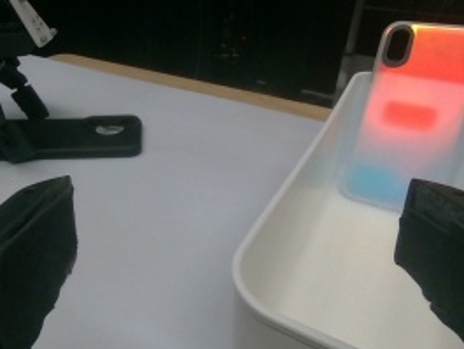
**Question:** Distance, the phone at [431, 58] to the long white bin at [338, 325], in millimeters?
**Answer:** They're about 214 millimeters apart.

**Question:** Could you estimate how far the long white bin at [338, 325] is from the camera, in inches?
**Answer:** Approximately 8.5 inches.

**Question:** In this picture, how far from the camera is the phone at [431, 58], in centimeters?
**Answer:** It's roughly 29.0 centimeters from the lens.

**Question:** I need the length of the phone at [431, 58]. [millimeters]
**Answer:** 143 millimeters.

